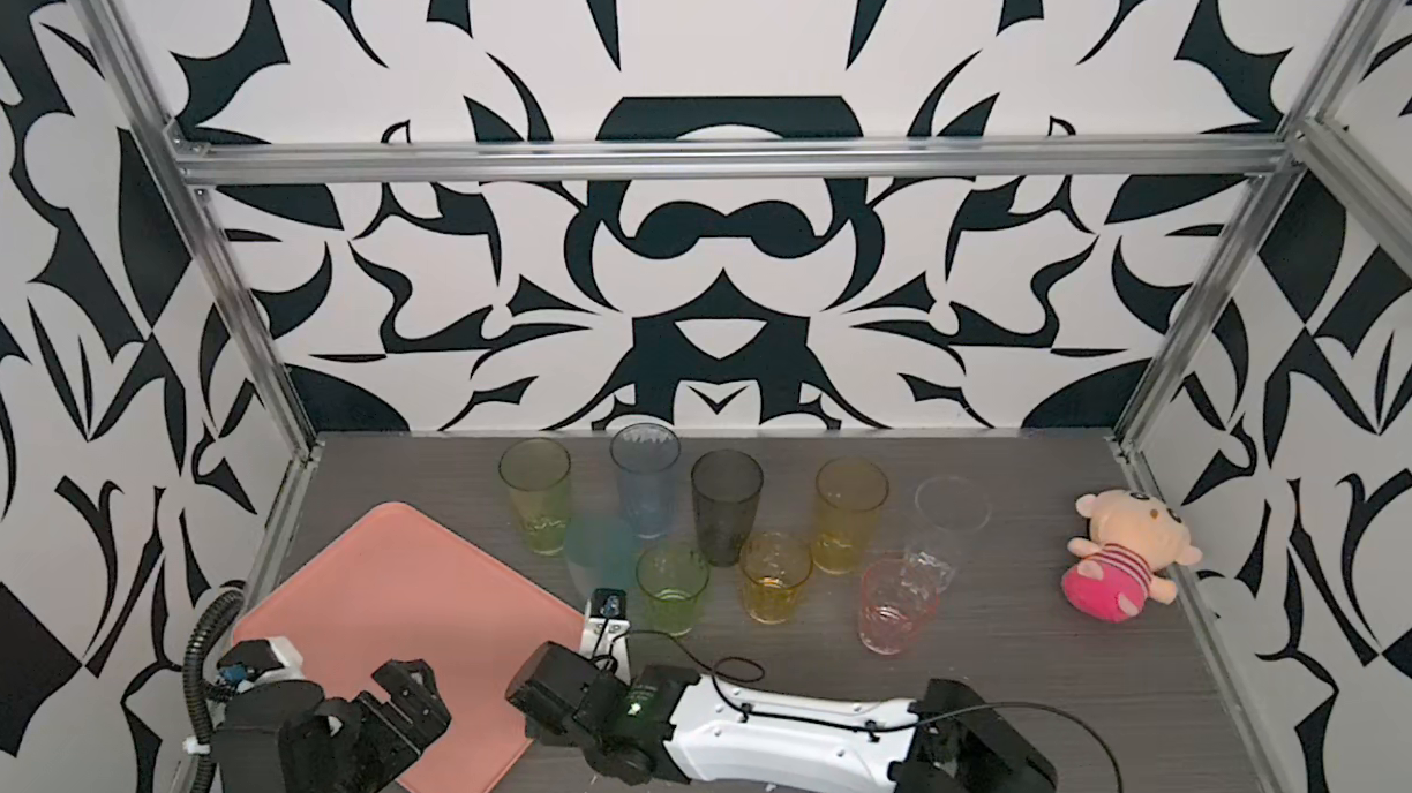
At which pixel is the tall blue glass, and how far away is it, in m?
(645, 454), 1.066 m
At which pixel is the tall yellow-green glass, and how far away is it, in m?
(534, 470), 1.015 m
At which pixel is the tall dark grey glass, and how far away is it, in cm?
(727, 484), 102.2 cm
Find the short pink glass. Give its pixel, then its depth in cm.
(899, 594), 103.1 cm
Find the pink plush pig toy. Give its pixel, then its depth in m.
(1132, 546), 1.040 m
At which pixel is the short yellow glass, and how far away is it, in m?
(772, 565), 1.049 m
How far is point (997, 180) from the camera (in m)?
1.013
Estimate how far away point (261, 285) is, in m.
1.095
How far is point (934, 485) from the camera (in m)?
1.002
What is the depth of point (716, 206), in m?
1.037
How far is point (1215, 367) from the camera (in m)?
1.110
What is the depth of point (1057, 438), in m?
1.264
